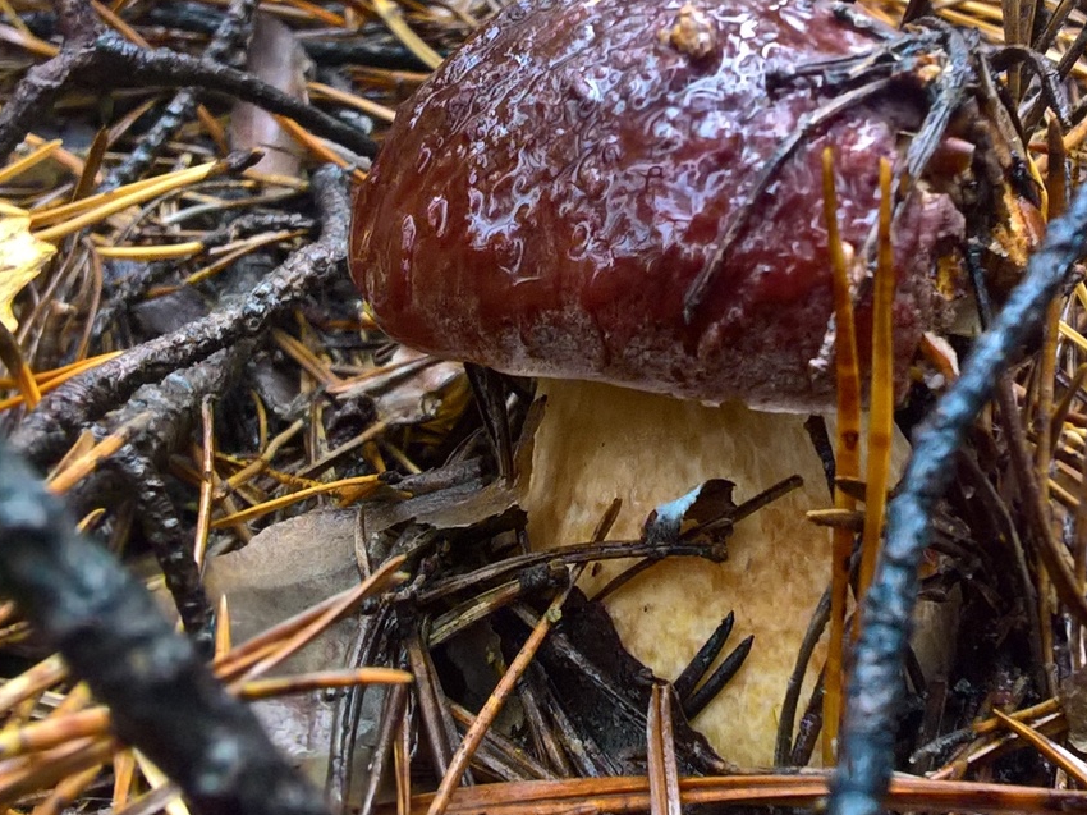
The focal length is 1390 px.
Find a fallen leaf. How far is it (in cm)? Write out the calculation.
Position in the image: (287, 595)
Edge pixels: (287, 520), (317, 777)
Span in pixels = √((317 - 287)² + (777 - 520)²) = 259 px
Real span ≈ 2.9 cm
Distance from the camera = focal length × real span / span in pixels = 1390 × 2.9 / 259 = 15.6 cm
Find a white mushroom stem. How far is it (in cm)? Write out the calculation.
Position in the image: (689, 589)
Edge pixels: (574, 380), (799, 715)
Span in pixels = √((799 - 574)² + (715 - 380)²) = 404 px
Real span ≈ 4.5 cm
Distance from the camera = focal length × real span / span in pixels = 1390 × 4.5 / 404 = 15.5 cm
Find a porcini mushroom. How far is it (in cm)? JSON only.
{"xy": [656, 270], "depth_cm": 12.4}
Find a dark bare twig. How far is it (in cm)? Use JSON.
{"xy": [99, 403], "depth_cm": 14.6}
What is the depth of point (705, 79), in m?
0.127
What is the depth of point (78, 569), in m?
0.071
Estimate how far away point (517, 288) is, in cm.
13.0
